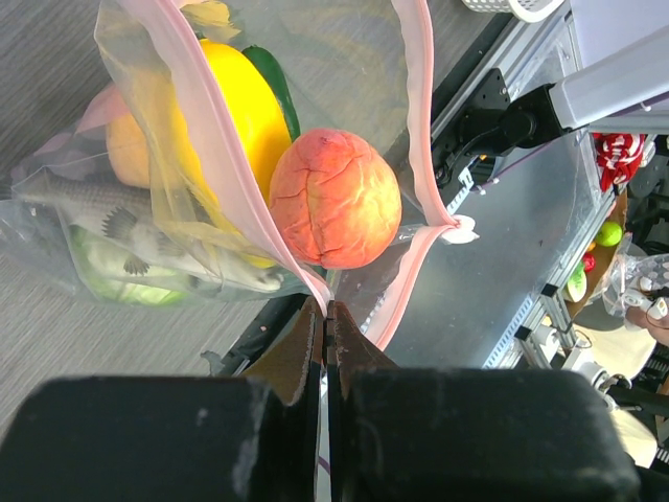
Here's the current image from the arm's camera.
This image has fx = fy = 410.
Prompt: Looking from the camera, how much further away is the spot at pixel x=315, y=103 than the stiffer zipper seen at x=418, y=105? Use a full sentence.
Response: The depth of the spot at pixel x=315, y=103 exceeds that of the stiffer zipper seen at x=418, y=105 by 26 centimeters.

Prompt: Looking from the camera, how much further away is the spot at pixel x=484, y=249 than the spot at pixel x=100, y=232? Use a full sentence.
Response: The depth of the spot at pixel x=484, y=249 exceeds that of the spot at pixel x=100, y=232 by 42 centimeters.

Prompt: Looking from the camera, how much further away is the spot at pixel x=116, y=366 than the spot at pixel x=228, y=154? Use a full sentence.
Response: The depth of the spot at pixel x=116, y=366 exceeds that of the spot at pixel x=228, y=154 by 26 centimeters.

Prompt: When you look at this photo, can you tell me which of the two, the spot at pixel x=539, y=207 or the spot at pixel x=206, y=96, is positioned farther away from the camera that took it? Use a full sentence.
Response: Seen from the camera, of the spot at pixel x=539, y=207 and the spot at pixel x=206, y=96 the further one is the spot at pixel x=539, y=207.

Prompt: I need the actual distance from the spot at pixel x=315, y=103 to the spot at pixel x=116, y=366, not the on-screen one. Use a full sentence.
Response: The distance of the spot at pixel x=315, y=103 from the spot at pixel x=116, y=366 is about 33 centimeters.

